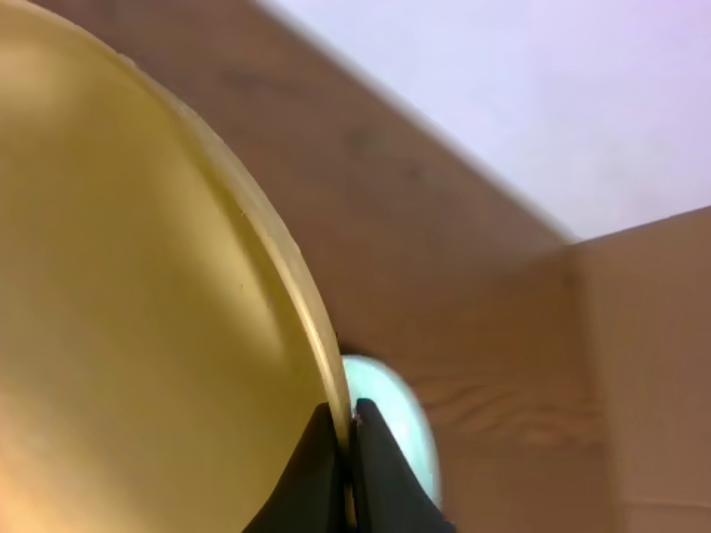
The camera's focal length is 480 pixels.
Estimate how far from the lens the point at (x=605, y=427) is. Report lengths in cm. Roughly is fine.
Answer: 72 centimetres
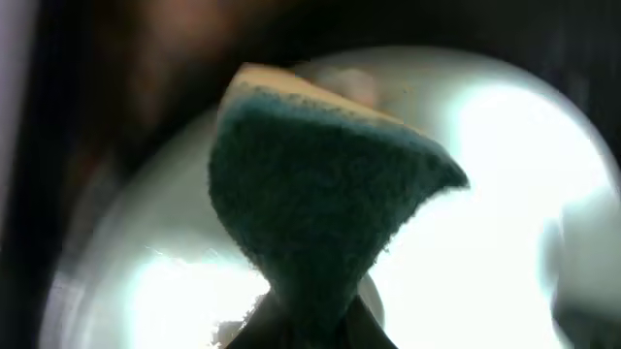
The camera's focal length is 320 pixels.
Estimate how far from the lens the dark green sponge located at (x=320, y=203) is. Report lengths in cm. Roughly is fine.
Answer: 7 centimetres
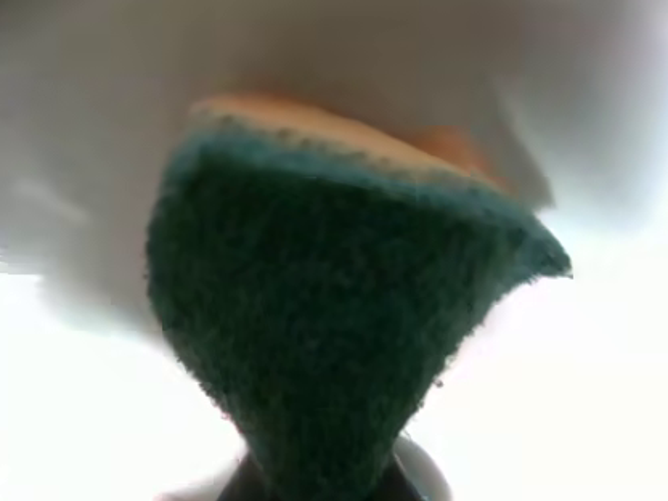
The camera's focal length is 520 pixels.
Estimate how far from the lens the point at (x=604, y=175) is. Report lengths in cm. Roughly is fine.
Answer: 9 centimetres
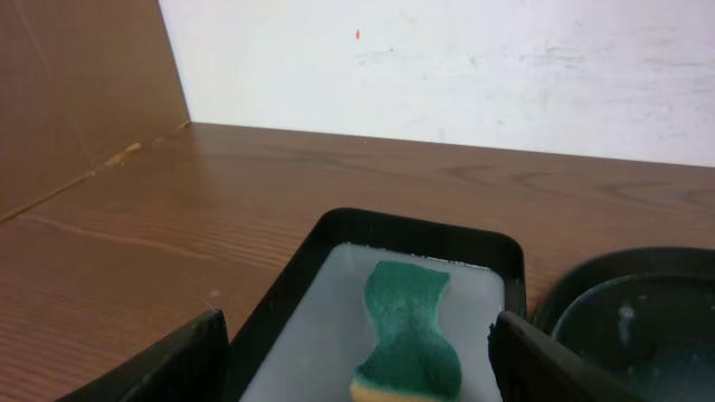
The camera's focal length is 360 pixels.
Estimate how far from the lens the point at (x=50, y=372) is. Report lengths in cm. Roughly is fine.
Answer: 27 centimetres
